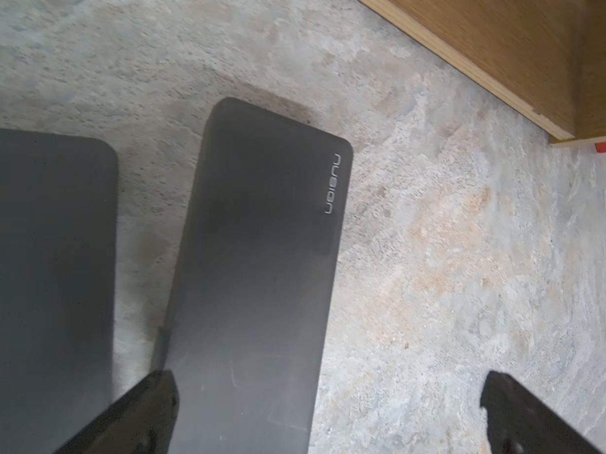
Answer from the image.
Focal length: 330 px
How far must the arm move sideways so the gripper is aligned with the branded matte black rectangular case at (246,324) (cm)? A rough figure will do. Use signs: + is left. 4
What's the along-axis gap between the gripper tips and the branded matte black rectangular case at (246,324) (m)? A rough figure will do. 0.04
